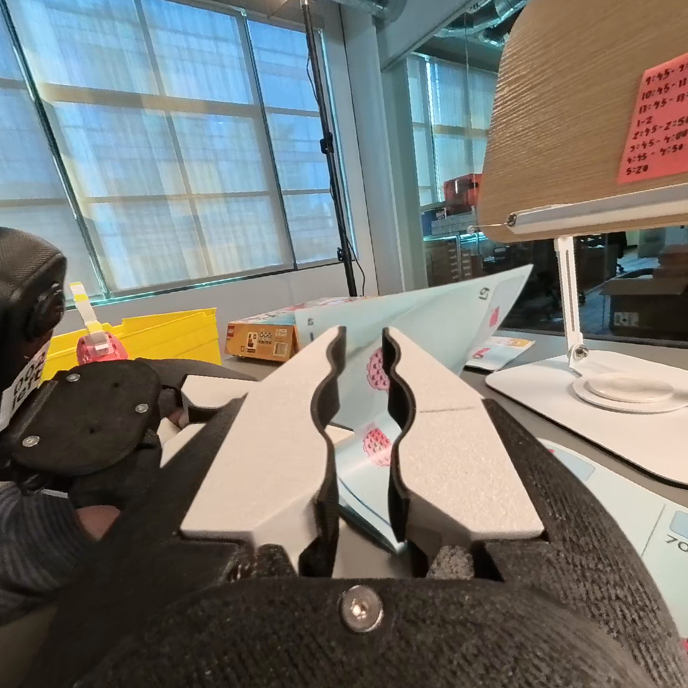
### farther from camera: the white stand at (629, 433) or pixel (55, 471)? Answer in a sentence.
Comparing how far the white stand at (629, 433) and pixel (55, 471) are from the camera, the farther is the white stand at (629, 433).

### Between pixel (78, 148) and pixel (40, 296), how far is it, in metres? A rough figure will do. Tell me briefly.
The distance from pixel (40, 296) to pixel (78, 148) is 3.23 metres.

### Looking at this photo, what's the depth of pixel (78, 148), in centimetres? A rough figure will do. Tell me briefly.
The camera is separated from pixel (78, 148) by 259 centimetres.

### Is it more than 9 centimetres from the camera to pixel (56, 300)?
Yes.

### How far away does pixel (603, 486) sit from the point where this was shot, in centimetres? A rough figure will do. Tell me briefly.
In camera coordinates, pixel (603, 486) has a depth of 19 centimetres.

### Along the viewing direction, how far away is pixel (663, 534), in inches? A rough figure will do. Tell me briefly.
The range from the camera to pixel (663, 534) is 6 inches.

